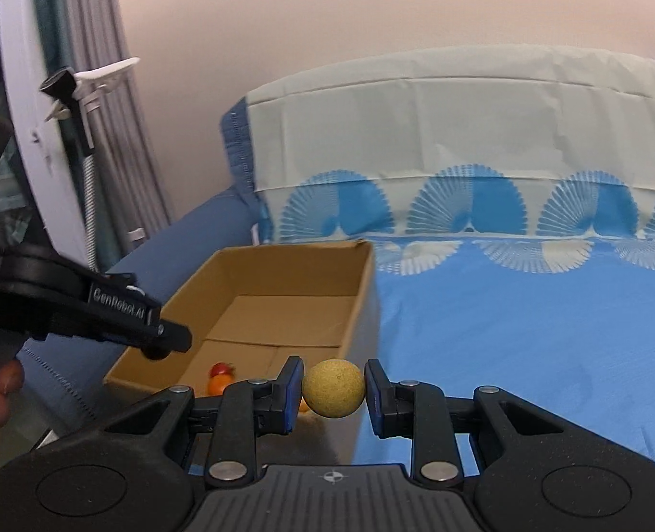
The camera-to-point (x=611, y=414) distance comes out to 30.7 centimeters.
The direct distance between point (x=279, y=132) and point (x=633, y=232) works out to 86.5 centimeters.
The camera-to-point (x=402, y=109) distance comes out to 70.3 centimeters.
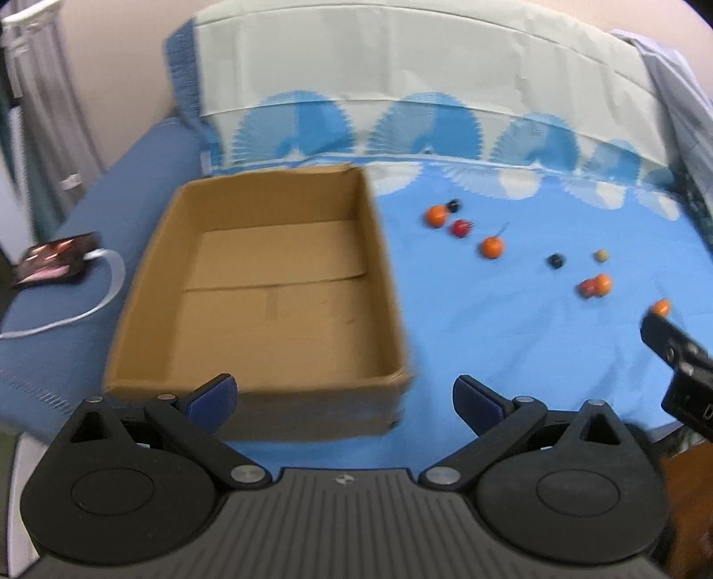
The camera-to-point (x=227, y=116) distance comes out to 59.3 centimeters.
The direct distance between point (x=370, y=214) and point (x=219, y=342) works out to 25.1 centimeters.
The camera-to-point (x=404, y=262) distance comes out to 51.0 centimeters.
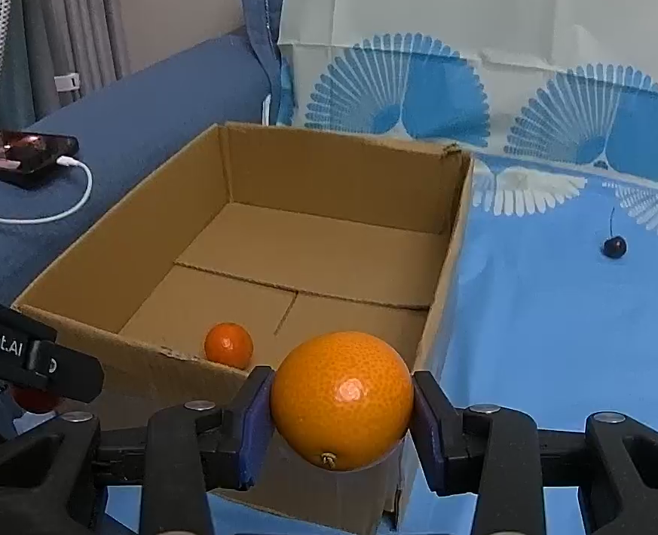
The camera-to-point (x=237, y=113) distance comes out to 72.5 centimeters.
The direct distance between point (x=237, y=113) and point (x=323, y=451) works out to 66.6 centimeters.
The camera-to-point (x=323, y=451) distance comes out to 11.7 centimeters.
